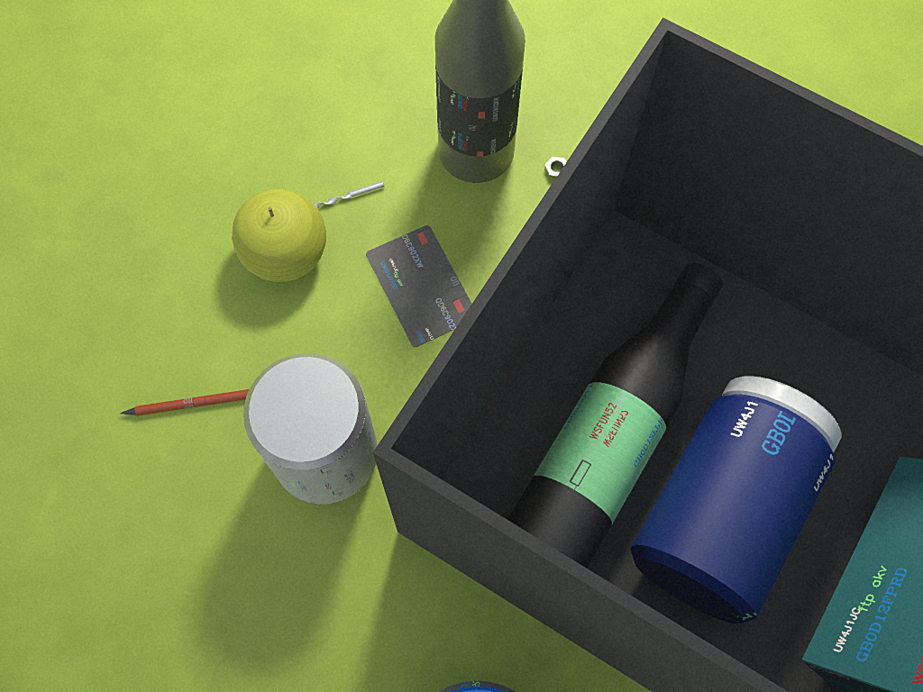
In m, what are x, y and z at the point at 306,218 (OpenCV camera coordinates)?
(-0.110, -0.090, 0.724)

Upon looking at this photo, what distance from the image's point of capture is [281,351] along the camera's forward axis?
2.454 feet

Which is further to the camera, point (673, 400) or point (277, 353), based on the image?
point (277, 353)

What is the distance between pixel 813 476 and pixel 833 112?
0.223m

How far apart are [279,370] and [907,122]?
0.539m

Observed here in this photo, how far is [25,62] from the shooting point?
0.833 meters

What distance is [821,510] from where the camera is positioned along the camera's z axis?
706mm

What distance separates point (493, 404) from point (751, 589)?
8.59 inches

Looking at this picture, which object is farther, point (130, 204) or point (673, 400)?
point (130, 204)

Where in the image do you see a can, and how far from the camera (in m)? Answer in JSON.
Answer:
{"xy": [312, 427], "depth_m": 0.614}

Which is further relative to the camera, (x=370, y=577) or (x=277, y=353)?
(x=277, y=353)

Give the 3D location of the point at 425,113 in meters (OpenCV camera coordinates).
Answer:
(-0.028, -0.185, 0.818)

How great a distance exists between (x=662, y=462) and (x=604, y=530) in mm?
85

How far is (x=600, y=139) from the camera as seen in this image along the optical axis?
572 millimetres

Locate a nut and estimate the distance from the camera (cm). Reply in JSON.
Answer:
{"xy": [553, 163], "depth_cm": 79.8}

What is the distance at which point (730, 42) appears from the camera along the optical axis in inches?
33.17

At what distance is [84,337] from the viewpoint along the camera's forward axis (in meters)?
0.751

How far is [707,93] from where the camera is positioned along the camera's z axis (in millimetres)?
609

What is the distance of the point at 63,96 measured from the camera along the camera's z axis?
82.2cm
